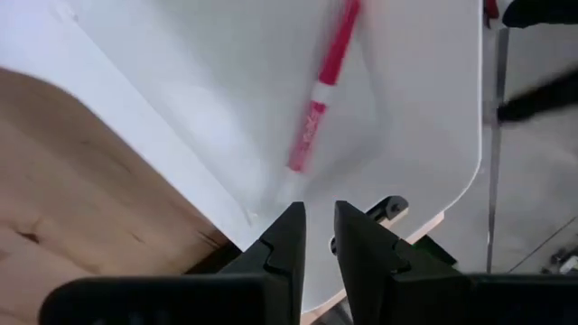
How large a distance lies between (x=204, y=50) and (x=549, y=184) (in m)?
4.143

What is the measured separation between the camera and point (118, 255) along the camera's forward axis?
187 millimetres

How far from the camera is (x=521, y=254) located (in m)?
3.035

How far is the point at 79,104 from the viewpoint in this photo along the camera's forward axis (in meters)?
0.137

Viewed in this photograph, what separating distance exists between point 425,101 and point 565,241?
4.658 metres

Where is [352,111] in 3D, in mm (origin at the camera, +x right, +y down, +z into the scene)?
(41, -36, 204)

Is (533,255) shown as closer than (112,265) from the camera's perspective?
No

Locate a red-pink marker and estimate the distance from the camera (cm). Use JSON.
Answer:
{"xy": [315, 99], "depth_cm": 18.7}

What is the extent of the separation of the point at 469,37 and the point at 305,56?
8.2 cm

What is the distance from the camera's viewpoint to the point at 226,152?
0.179 metres

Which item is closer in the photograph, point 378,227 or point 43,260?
point 378,227

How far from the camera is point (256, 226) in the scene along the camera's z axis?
0.694 feet

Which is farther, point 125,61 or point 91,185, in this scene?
point 91,185

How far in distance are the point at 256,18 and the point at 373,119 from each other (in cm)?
11.1

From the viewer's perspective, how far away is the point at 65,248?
0.169m

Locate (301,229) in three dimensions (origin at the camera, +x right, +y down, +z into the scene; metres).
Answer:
(0.002, 0.019, 0.082)

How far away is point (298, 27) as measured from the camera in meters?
0.160

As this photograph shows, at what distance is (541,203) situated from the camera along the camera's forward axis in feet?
10.139
